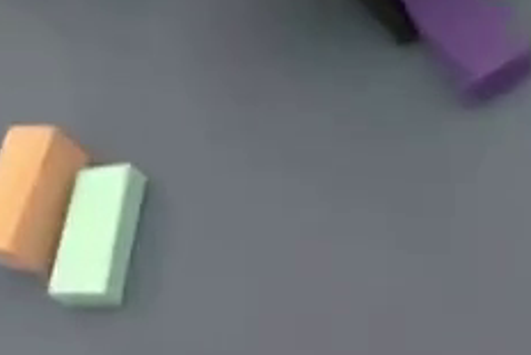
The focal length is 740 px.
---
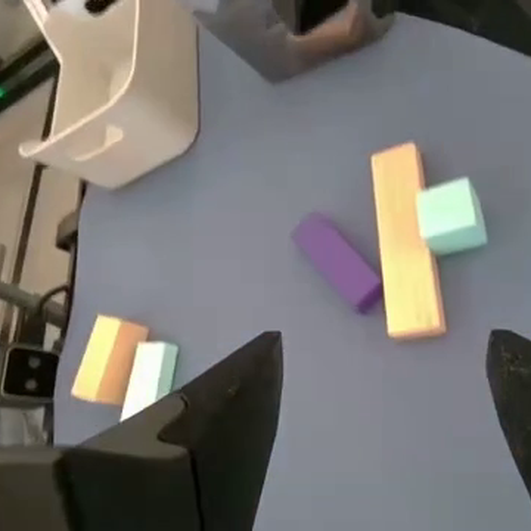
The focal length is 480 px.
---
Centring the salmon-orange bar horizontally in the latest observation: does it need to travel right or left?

left

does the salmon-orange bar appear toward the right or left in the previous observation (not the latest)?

left

